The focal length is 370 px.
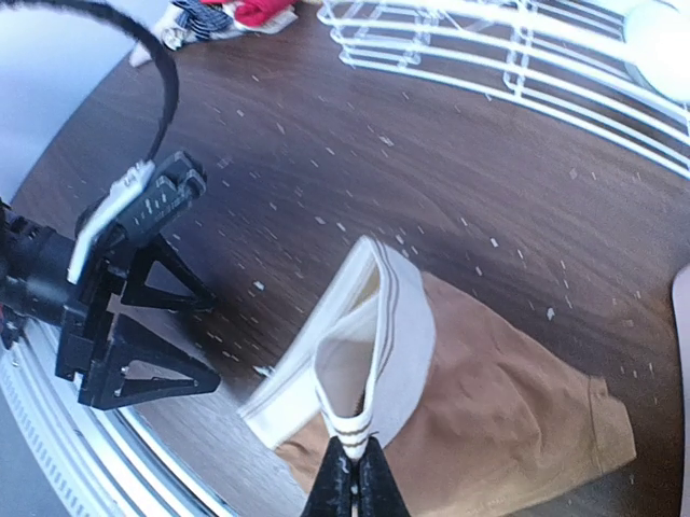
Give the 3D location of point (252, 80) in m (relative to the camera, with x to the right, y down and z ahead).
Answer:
(-0.111, -0.201, 0.376)

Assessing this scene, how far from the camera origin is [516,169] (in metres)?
0.275

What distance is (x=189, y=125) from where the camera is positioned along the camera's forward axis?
0.370m

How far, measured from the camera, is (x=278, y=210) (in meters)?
0.302

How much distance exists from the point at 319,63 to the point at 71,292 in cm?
33.4

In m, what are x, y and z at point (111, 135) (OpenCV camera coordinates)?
(-0.321, -0.163, 0.403)

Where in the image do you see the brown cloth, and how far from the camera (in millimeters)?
(507, 420), 204 millimeters

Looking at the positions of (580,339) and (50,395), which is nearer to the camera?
(580,339)

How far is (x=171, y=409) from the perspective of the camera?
25.5 cm

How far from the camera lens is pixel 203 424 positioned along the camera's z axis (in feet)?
0.808

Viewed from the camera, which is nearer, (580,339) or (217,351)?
(580,339)

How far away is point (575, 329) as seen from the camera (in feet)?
0.729

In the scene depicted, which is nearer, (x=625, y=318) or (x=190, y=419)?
(x=625, y=318)

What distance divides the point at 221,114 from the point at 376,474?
1.263ft

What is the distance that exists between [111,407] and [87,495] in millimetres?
178

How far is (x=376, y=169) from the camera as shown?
29.9 centimetres

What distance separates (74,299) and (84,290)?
0.40 inches

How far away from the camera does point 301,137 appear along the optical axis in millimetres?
328
